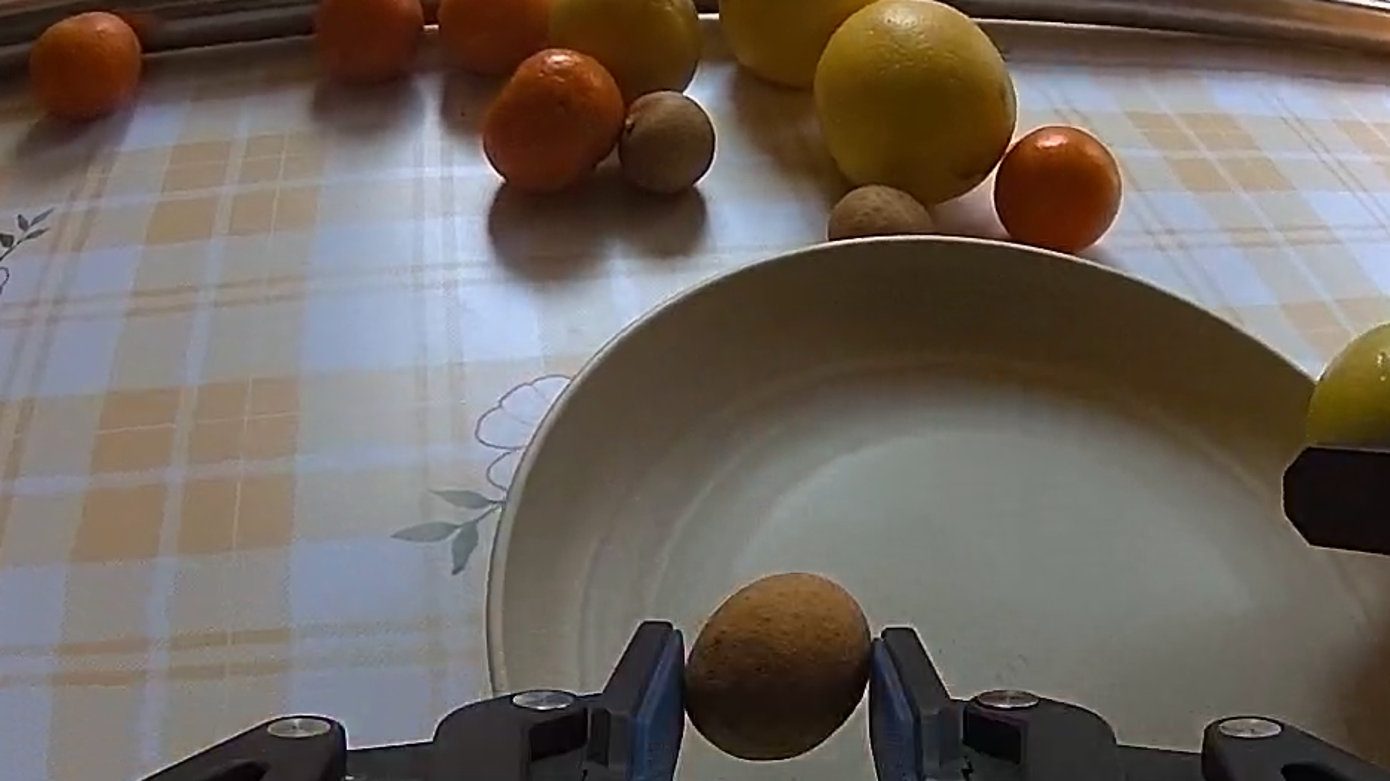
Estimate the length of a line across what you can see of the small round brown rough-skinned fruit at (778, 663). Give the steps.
Actual size: about 2.6 cm
Endpoints: (778, 573), (778, 760)
Apparent size = 760 - 573 = 187 px
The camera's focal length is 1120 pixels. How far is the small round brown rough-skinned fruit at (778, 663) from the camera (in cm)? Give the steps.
Distance = focal length * actual size / apparent size = 1120 * 2.6 / 187 = 15.6 cm
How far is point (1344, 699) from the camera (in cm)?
20.5
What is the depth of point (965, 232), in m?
0.312
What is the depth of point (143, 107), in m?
0.308
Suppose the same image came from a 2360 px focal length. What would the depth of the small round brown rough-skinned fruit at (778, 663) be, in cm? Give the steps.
Distance = focal length * actual size / apparent size = 2360 * 2.6 / 187 = 32.8 cm
